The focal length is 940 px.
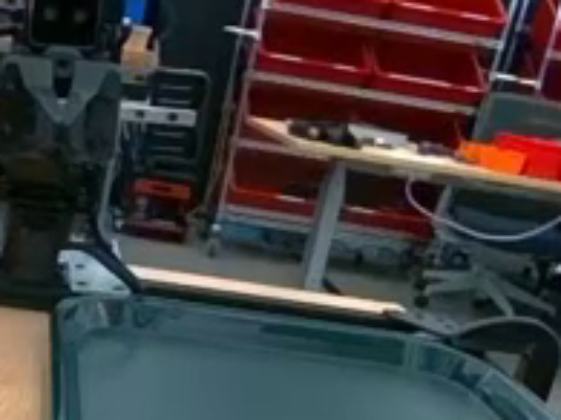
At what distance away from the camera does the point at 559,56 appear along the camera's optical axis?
14.026 ft

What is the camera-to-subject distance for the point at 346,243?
426.1cm

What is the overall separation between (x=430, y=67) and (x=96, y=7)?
12.241 ft

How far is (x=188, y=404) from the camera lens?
579 millimetres

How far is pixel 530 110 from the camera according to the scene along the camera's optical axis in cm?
381.7

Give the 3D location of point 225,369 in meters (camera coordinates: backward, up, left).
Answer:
(-0.657, -0.112, 0.039)

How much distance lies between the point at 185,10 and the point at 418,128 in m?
1.084

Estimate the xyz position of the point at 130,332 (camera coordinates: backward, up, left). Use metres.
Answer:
(-0.685, -0.090, 0.111)

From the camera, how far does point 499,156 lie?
3575 millimetres

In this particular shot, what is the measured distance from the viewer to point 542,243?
401.8 cm

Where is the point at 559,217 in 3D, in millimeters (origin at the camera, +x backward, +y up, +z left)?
(-3917, -46, -1024)

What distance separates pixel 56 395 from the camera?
51.4 cm

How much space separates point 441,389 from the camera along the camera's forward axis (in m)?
0.716

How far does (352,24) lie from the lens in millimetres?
4061
